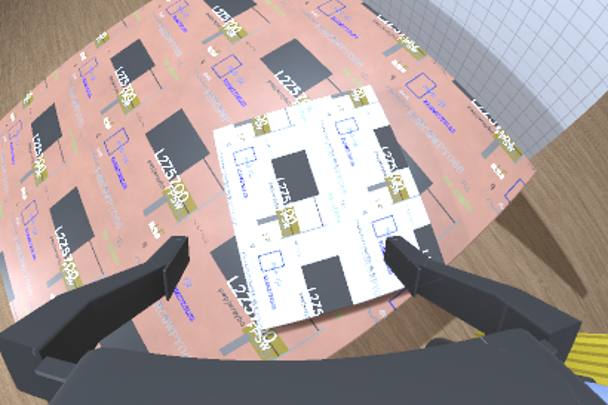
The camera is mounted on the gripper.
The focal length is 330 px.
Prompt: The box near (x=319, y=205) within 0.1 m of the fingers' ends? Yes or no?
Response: No.

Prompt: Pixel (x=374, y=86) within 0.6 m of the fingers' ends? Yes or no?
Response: Yes.

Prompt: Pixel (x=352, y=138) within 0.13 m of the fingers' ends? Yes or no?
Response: No.

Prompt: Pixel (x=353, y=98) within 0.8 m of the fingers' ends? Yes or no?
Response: Yes.

